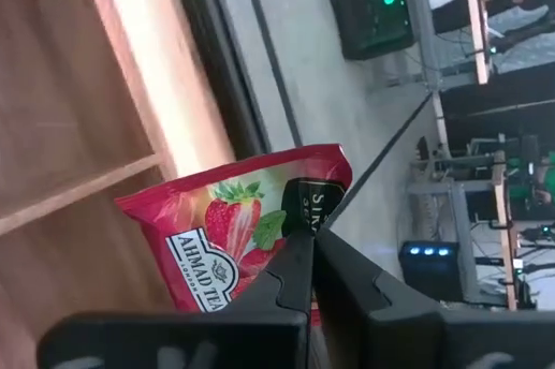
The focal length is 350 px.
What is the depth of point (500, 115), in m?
3.788
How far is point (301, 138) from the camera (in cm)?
196.4
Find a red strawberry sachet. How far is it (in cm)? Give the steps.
Location: (218, 217)
Edges: (156, 258), (342, 196)
Size in pixels = √((342 - 156)² + (258 - 196)²) = 196 px
Actual size ≈ 5.9 cm
Distance = focal length × actual size / size in pixels = 350 × 5.9 / 196 = 10.5 cm
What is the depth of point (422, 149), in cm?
394.0
